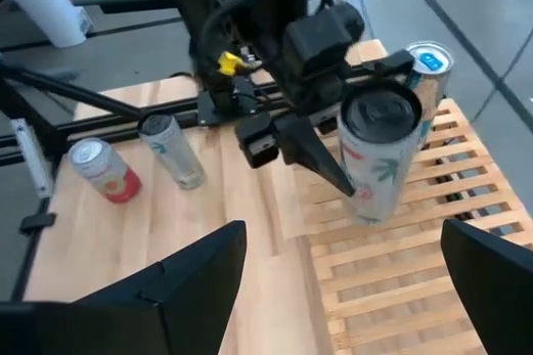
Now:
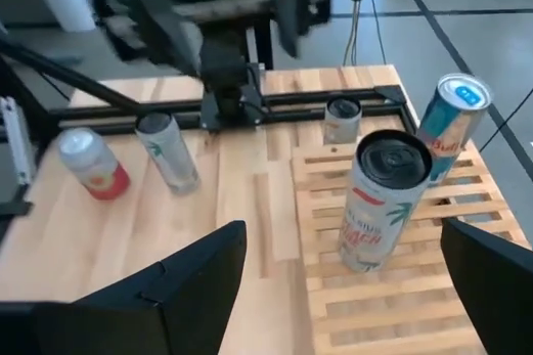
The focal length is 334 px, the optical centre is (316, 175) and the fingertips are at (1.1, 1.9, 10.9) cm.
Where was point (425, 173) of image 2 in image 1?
[413, 124]
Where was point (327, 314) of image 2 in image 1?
[333, 275]
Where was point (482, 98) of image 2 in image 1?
[445, 62]
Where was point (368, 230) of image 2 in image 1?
[358, 185]
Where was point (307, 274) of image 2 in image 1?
[311, 243]
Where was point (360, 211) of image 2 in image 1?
[350, 168]
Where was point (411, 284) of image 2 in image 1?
[411, 241]
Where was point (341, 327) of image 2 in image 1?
[348, 285]
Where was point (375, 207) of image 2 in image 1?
[360, 162]
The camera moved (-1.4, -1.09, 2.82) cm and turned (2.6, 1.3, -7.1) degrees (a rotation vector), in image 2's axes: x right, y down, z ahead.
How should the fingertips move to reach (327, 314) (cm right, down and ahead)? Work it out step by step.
In image 1: (333, 275)
Lens distortion: small
With the camera's turn undone = (333, 275) rotated by (-2.6, -1.3, 7.1) degrees = (312, 293)
Disparity in y = 293 − 314 = -21 px
Pixels from centre = 293 − 175 = 118 px
Depth = (focal length × move down − pixels from centre × move ahead) ÷ disparity = (334 × (-1.09) − 118 × 2.82) ÷ (-21) = (-364.06 − 332.76) ÷ (-21) = -696.82 ÷ (-21) = 33.2 cm
Right of the camera = (x − centre x) × depth ÷ focal length = (327 − 316) × 33.2 ÷ 334 = 1.1 cm
Down from the camera = (y − centre y) × depth ÷ focal length = (314 − 175) × 33.2 ÷ 334 = 13.8 cm
Offset = (right, down, depth) − fingertips = (1.1, 13.8, 33.2) − (1.1, 1.9, 10.9) = (0.0, 11.9, 22.3) cm
Between the fingers? no
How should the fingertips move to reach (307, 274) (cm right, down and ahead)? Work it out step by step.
In image 1: (311, 243)
Lens distortion: small
With the camera's turn undone = (311, 243) rotated by (-2.6, -1.3, 7.1) degrees = (294, 257)
Disparity in y = 257 − 274 = -17 px
Pixels from centre = 257 − 175 = 82 px
Depth = (focal length × move down − pixels from centre × move ahead) ÷ disparity = (334 × (-1.09) − 82 × 2.82) ÷ (-17) = (-364.06 − 231.24) ÷ (-17) = -595.3 ÷ (-17) = 35.0 cm
Right of the camera = (x − centre x) × depth ÷ focal length = (307 − 316) × 35.0 ÷ 334 = -0.9 cm
Down from the camera = (y − centre y) × depth ÷ focal length = (274 − 175) × 35.0 ÷ 334 = 10.4 cm
Offset = (right, down, depth) − fingertips = (-0.9, 10.4, 35.0) − (1.1, 1.9, 10.9) = (-2.0, 8.5, 24.1) cm
Between the fingers? no
